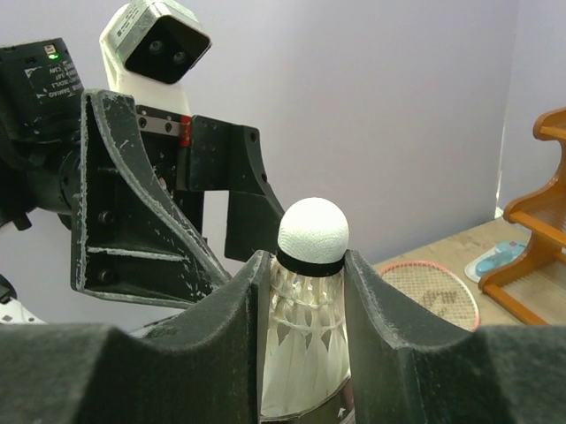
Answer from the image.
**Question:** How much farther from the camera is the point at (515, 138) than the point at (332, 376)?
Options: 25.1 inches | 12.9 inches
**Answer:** 25.1 inches

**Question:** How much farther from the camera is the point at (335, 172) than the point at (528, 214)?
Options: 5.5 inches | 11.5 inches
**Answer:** 5.5 inches

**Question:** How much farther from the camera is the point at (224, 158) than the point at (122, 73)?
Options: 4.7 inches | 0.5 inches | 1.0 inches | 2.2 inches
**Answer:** 2.2 inches

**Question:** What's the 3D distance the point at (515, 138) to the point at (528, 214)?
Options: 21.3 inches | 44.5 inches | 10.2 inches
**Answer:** 10.2 inches

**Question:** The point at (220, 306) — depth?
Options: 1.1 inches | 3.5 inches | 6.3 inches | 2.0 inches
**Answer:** 3.5 inches

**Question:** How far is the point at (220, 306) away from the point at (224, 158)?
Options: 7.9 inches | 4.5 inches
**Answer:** 7.9 inches

